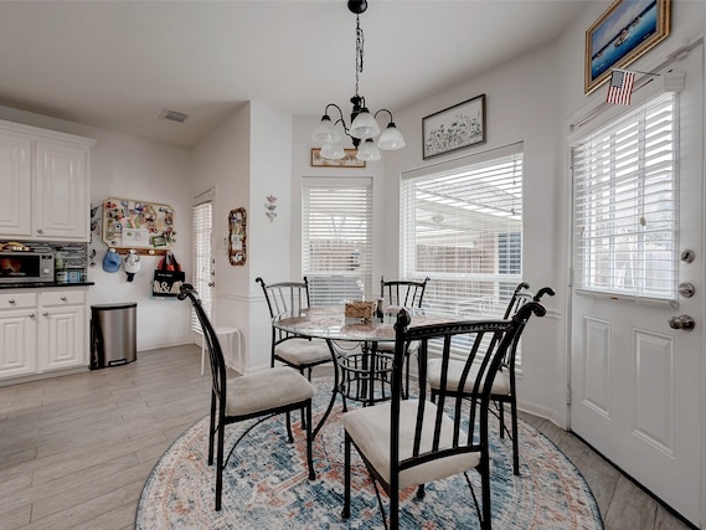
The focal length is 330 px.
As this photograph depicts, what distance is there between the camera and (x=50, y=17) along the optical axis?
2.25 metres

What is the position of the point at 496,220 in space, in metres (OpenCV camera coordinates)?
(1.25, -0.39, 2.82)

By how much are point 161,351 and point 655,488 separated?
4.89 m

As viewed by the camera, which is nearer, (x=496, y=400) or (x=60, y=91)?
(x=496, y=400)

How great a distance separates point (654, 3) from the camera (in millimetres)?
1664

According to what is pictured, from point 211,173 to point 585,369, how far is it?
4.37 m

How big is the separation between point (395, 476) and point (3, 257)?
4420 mm

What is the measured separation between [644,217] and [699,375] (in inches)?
31.3

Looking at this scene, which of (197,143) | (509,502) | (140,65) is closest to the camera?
(509,502)

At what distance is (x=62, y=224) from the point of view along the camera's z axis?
356cm

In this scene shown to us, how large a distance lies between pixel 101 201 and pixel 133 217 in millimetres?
381

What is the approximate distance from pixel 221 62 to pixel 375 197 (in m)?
1.92

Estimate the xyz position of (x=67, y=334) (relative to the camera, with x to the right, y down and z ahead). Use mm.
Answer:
(-3026, 735, 3458)

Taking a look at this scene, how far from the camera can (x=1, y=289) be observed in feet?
10.2

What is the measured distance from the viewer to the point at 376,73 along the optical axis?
9.61 ft

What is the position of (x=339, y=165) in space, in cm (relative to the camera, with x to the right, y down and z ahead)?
(-16, -114, 372)

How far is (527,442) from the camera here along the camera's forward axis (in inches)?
83.8

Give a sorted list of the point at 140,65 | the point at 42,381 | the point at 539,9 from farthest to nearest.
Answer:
1. the point at 42,381
2. the point at 140,65
3. the point at 539,9

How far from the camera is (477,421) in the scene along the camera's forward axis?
2.48 metres

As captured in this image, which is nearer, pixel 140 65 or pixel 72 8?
pixel 72 8

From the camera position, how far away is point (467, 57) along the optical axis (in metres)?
2.68

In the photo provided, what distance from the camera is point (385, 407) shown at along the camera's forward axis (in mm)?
1470

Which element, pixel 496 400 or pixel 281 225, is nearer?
pixel 496 400
